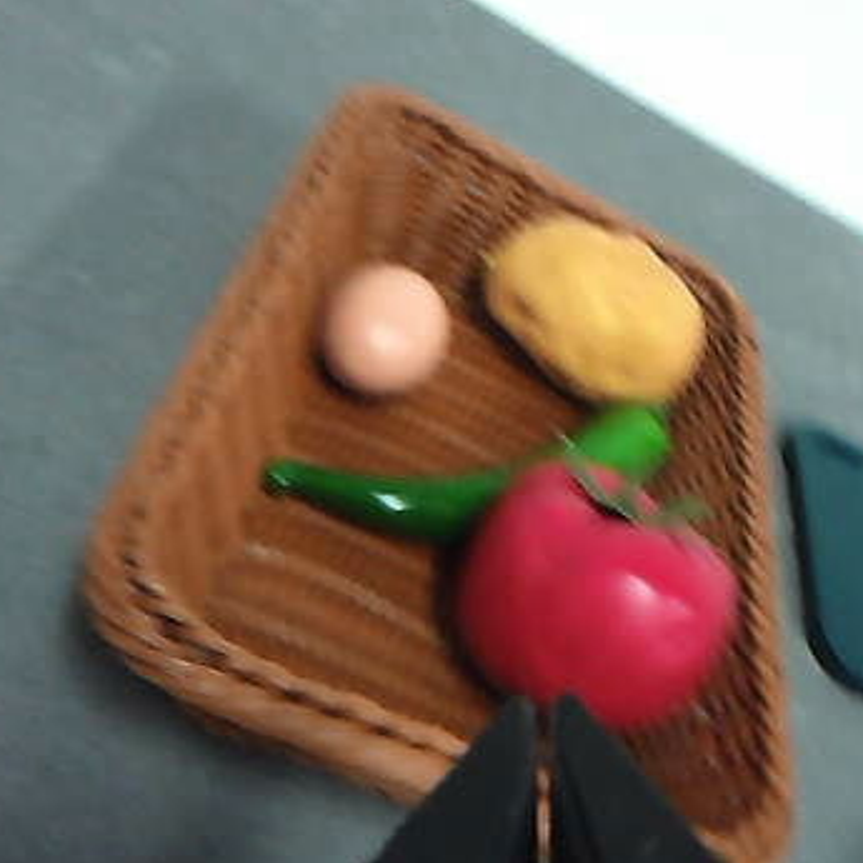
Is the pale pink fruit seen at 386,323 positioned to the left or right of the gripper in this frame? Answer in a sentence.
Measured against the claw, the pale pink fruit seen at 386,323 lies left.
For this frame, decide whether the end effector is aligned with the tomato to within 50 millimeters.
No.
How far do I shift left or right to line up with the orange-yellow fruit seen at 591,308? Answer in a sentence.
The left/right displacement of the orange-yellow fruit seen at 591,308 relative to the tool tip is 17 millimeters right.
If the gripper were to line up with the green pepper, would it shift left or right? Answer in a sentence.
In the photo, the green pepper is found to the left of the gripper.
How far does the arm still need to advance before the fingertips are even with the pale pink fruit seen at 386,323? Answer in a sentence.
The gripper's remaining advance to be level with the pale pink fruit seen at 386,323 is 264 millimeters.
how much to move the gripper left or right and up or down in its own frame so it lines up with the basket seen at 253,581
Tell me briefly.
Shift 86 millimeters left and 80 millimeters down.
